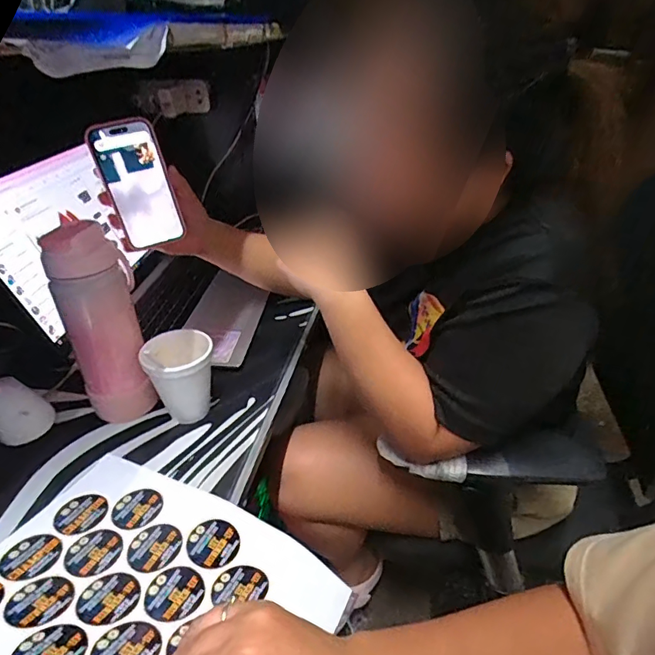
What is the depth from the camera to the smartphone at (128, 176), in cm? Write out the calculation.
Edge pixels: (114, 121), (158, 246)
Actual size across the view ~ 15.7 cm
Apparent size = sqrt((158 - 114)**2 + (246 - 121)**2) = 133 px
Focal length ~ 460 px
Distance = focal length * actual size / apparent size = 460 * 15.7 / 133 = 54.3 cm
